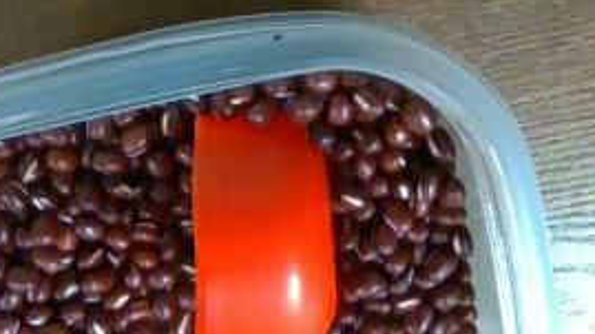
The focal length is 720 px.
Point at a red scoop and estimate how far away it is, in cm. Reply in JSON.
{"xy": [264, 253], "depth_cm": 14.8}
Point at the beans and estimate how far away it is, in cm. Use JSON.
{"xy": [54, 284], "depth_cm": 16.6}
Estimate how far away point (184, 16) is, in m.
0.201
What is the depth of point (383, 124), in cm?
15.6
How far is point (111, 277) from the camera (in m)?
0.166
